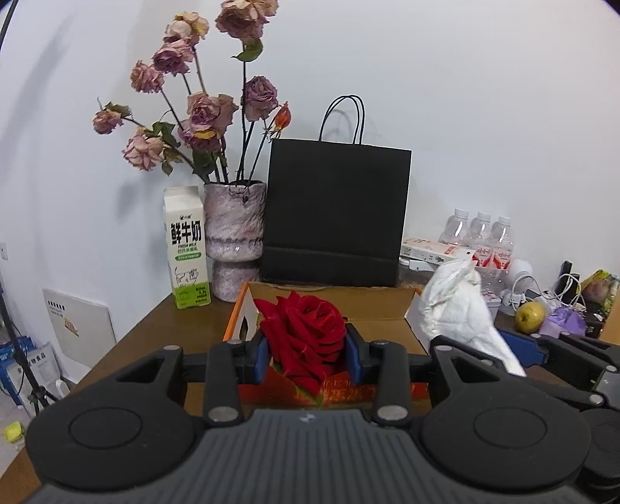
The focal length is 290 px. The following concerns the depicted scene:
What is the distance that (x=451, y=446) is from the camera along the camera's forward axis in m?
0.045

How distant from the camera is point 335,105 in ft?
1.698

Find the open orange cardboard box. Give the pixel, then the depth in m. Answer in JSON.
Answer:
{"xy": [382, 310], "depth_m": 0.548}

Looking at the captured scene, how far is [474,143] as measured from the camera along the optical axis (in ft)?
1.779

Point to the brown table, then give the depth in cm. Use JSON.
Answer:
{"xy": [171, 330], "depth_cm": 46.8}

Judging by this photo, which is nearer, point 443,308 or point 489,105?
point 443,308

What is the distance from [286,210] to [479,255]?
1.433ft

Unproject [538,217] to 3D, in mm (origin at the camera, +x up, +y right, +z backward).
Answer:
(105, 594, -570)

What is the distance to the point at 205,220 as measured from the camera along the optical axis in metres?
0.539

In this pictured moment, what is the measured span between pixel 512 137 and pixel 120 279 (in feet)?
3.731

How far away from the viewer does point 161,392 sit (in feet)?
0.212

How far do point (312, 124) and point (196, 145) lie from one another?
0.869 ft

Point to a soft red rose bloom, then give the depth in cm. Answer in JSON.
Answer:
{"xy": [304, 333], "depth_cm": 12.7}

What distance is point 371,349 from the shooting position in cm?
11.0

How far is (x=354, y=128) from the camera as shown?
57.0 cm

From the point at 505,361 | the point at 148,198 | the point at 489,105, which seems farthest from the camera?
the point at 148,198

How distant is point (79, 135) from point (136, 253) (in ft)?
1.406

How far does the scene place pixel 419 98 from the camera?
0.528 meters

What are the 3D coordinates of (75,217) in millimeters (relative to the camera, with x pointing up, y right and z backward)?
(130, -738, -692)

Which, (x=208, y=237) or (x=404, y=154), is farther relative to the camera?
(x=208, y=237)
